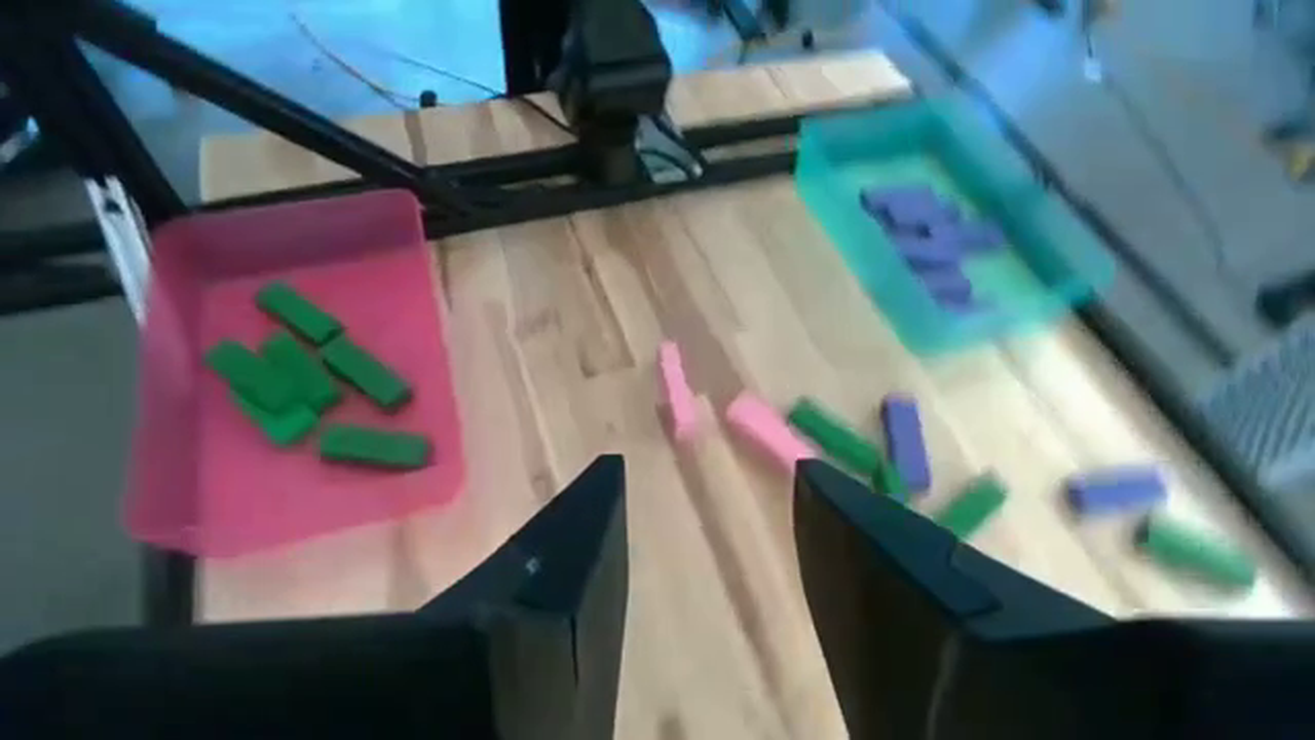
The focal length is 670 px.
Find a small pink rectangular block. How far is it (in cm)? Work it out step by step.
Pixel: (668, 352)
Edges: (669, 341), (688, 438)
Apparent span = √((688 − 669)² + (438 − 341)²) = 99 px
True span ≈ 7.8 cm
Distance = focal length × true span ÷ apparent span = 670 × 7.8 ÷ 99 = 52.8 cm
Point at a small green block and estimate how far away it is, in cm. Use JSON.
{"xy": [350, 360], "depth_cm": 49.5}
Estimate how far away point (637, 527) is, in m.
0.46
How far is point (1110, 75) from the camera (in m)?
2.56
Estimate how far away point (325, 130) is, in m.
0.48
